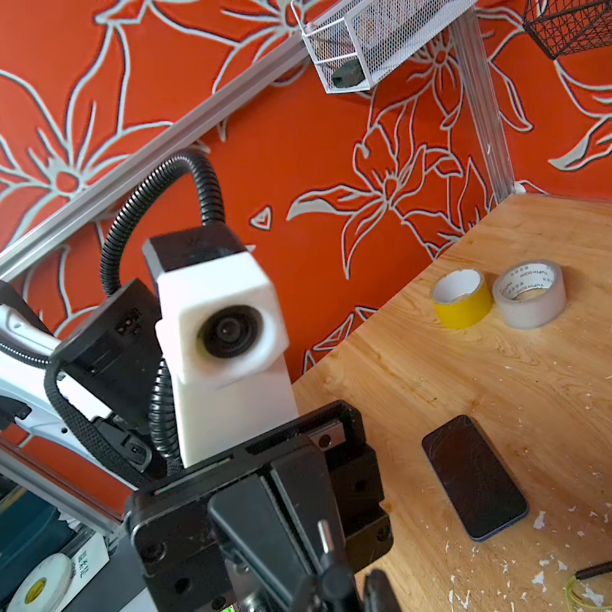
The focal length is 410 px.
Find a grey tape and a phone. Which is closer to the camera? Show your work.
Grey tape: pixel (533, 306), depth ~ 58.1 cm
Phone: pixel (474, 478), depth ~ 48.2 cm
Compare the depths: 48.2 < 58.1
Closer: phone
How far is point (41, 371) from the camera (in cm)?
32.2
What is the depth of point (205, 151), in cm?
63.7
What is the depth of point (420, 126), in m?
0.786
